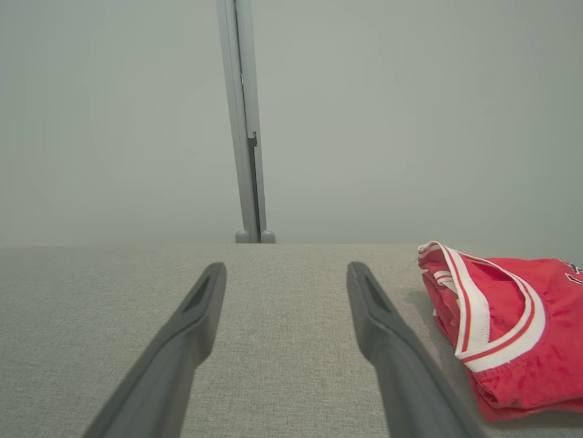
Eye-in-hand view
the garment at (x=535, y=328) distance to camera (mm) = 234
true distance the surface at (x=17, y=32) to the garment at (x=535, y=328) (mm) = 1072
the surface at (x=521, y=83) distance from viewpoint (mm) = 667
